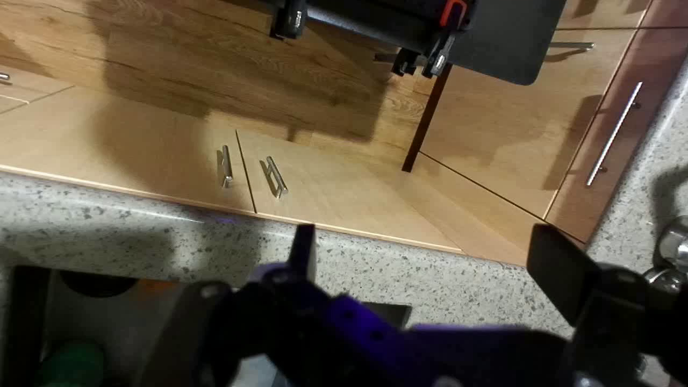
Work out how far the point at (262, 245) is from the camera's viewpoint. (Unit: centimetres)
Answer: Its depth is about 51.3 centimetres.
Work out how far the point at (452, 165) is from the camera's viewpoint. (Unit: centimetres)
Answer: Its depth is about 131.0 centimetres.
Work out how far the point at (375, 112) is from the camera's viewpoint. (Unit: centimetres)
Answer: Its depth is about 149.1 centimetres.
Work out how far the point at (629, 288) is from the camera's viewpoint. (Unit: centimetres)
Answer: Its depth is about 11.0 centimetres.
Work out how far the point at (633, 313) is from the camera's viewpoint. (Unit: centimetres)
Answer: Its depth is about 9.2 centimetres.
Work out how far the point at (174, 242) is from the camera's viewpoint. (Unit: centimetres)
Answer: Its depth is about 47.1 centimetres.
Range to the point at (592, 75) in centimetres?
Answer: It's about 86.6 centimetres away.
